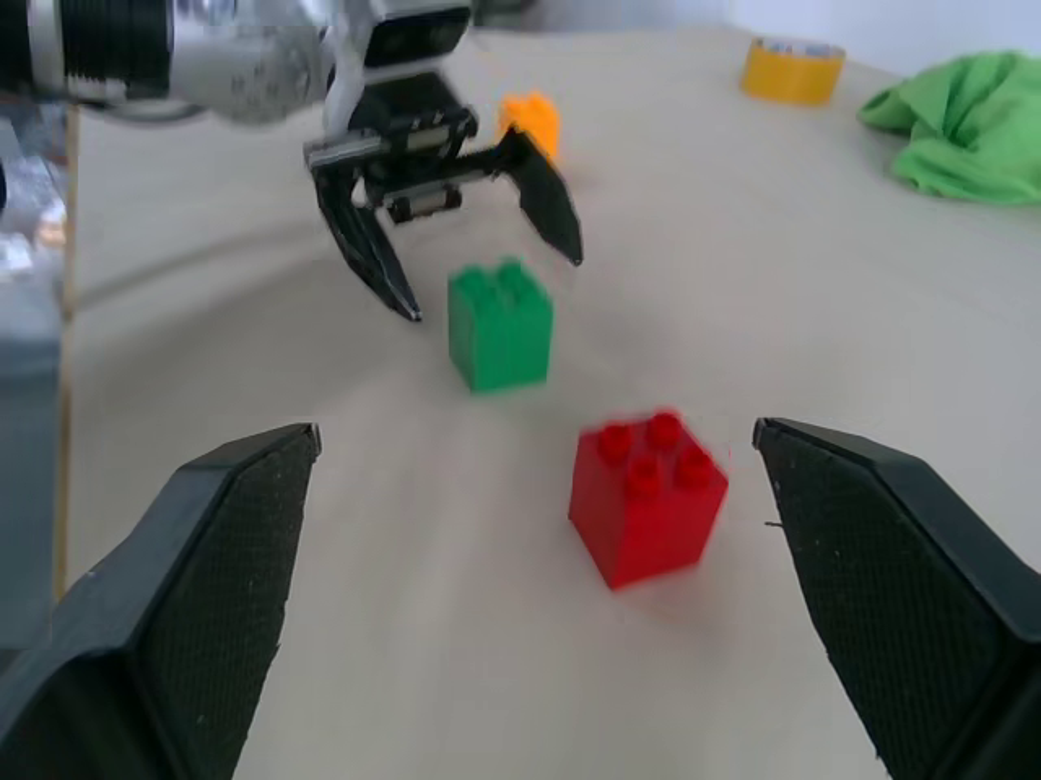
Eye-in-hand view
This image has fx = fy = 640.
Question: Width across the green cube, please. I need it in mm. Answer in a sentence.
Answer: The green cube has a width of 40 millimetres.

Question: distance from camera to the green cube, in mm? Answer in a sentence.
Answer: From where the picture was taken, the green cube is about 229 millimetres away.

